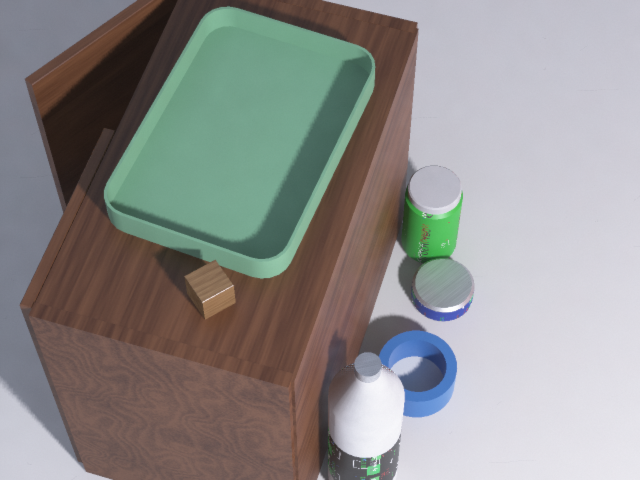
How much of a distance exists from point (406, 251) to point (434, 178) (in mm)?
139

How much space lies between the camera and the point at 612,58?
2.207 metres

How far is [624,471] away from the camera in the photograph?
1851 mm

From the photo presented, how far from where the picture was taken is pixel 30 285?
151.8 centimetres

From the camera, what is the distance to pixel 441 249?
198.1cm

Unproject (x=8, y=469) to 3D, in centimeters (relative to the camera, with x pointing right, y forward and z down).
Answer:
(-40.2, 185.7, 29.6)

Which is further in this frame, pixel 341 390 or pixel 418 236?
pixel 418 236

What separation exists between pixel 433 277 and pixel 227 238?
1.619 feet

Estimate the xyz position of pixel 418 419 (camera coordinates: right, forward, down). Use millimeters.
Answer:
(129, 1891, 236)

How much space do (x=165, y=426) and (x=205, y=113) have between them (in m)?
0.359

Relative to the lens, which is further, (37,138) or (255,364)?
(37,138)

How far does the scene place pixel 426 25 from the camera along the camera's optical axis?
2243 millimetres

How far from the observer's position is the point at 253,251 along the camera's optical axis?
153.5 cm

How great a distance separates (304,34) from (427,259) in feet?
1.512

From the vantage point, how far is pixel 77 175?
1849 millimetres

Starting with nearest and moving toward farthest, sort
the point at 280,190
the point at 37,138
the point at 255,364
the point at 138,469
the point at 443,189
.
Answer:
1. the point at 255,364
2. the point at 280,190
3. the point at 138,469
4. the point at 443,189
5. the point at 37,138

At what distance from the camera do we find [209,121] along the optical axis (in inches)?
64.02

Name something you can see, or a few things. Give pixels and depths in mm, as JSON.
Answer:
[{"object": "bottle", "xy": [364, 421], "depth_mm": 1624}, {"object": "tray", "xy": [241, 141], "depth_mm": 1611}]
